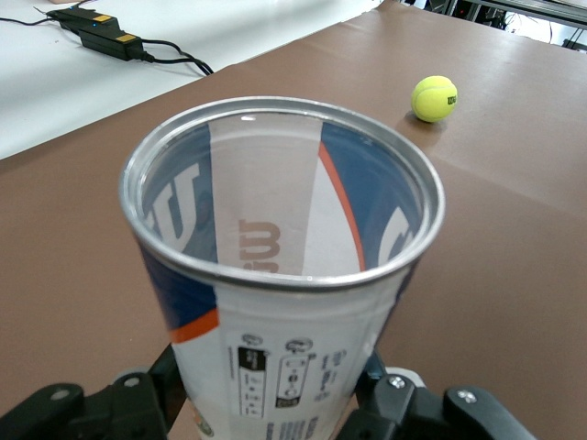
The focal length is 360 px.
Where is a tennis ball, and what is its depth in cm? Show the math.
Location: (435, 92)
Endpoints: (411, 99), (456, 99)
Apparent span = 456 - 411 = 45 px
Physical span: about 6.5 cm
Depth = focal length * physical span / apparent span = 360 * 6.5 / 45 = 52.0 cm
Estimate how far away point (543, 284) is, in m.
0.35
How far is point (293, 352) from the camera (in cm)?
8.5
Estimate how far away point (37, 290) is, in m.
0.29
